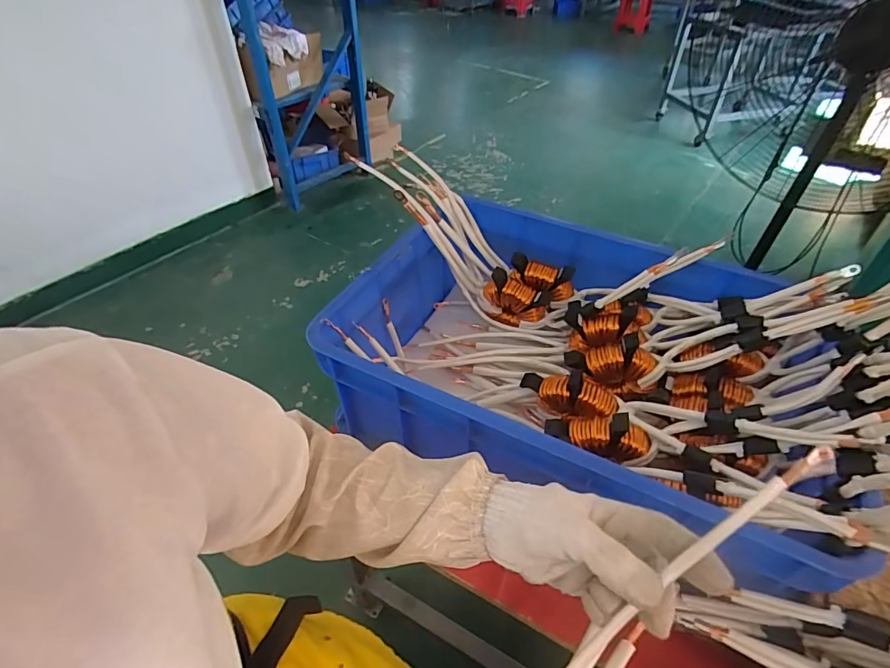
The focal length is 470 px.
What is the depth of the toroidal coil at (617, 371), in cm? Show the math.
Edges: (585, 360), (657, 360)
Physical span: about 10.3 cm
Apparent span = 657 - 585 = 72 px
Distance = focal length * physical span / apparent span = 470 * 10.3 / 72 = 67.2 cm
